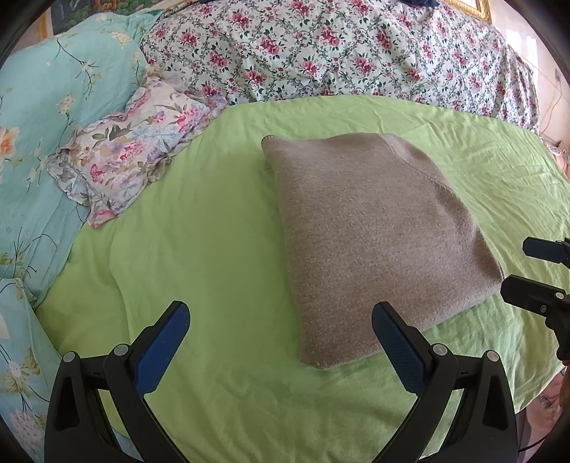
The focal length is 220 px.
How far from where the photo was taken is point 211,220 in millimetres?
298

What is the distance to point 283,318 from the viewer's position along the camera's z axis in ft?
0.653

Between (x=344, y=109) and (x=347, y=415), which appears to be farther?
(x=344, y=109)

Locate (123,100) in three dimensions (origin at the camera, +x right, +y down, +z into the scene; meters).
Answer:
(-0.409, -0.361, 0.373)

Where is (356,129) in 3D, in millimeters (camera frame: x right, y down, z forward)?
(156, -224, 389)

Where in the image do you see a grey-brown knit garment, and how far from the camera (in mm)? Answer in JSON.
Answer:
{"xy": [374, 234], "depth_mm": 189}

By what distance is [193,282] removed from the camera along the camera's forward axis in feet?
0.780

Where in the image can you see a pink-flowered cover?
(338, 49)

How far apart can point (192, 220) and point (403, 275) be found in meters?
0.279

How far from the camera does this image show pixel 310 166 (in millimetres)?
248

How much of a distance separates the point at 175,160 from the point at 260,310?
382 millimetres

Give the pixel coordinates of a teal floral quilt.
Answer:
(46,106)

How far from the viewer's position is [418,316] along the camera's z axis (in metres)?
0.150

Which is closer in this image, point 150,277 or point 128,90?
point 150,277

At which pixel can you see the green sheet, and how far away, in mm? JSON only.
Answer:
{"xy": [200, 249], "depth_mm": 268}

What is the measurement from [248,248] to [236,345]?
0.114 m

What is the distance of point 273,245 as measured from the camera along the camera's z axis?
0.254 meters

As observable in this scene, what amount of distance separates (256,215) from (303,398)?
0.223 metres

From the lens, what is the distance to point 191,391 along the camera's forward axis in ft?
0.521

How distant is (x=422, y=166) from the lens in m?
0.240

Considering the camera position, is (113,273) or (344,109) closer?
(113,273)

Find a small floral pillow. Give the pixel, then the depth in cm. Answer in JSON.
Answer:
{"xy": [131, 160], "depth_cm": 36.0}
